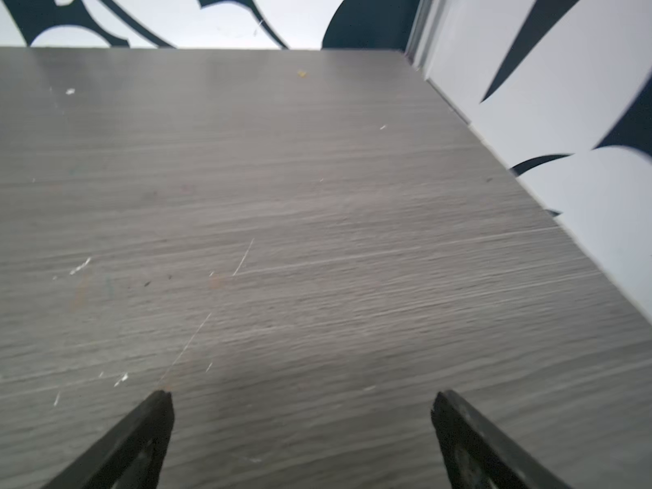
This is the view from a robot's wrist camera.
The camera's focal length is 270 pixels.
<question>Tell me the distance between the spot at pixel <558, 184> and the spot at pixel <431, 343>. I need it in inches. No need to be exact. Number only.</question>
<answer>10</answer>
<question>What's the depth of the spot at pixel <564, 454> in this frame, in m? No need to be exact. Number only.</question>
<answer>0.13</answer>
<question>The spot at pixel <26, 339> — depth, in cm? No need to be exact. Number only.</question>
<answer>12</answer>
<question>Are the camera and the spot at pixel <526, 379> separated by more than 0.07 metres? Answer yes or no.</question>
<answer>Yes</answer>
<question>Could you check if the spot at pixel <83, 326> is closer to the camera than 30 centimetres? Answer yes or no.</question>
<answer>Yes</answer>
